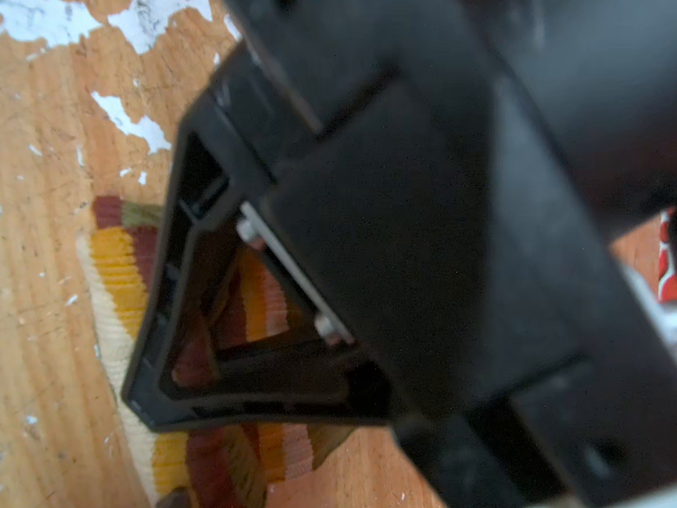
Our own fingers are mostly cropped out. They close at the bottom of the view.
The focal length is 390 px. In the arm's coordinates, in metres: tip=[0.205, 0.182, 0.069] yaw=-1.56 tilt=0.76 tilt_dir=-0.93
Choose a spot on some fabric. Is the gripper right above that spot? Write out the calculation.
Fabric: pixel (227, 463)
Going straight down, the gripper lands at: (258, 456)
Gap right in the image ≈ -0.012 m
Gap up in the image ≈ 0.003 m
Image right, in the arm's axes = (cos(yaw), sin(yaw)) = (cos(-1.56), sin(-1.56)) = (0.011, -1.000)
Image up, in the arm's axes = (-sin(yaw), cos(yaw)) = (1.000, 0.011)
Move = gap right × image right + gap up × image up = -0.012 × (0.011, -1.000) + 0.003 × (1.000, 0.011) = (0.003, 0.012) m
Goal = tip + move = (0.205, 0.182) + (0.003, 0.012) = (0.208, 0.194) m
Distance to move = √(0.003² + 0.012²) = 0.012 m
Lined up (within 0.02 m)? 0.012 < 0.02, so yes
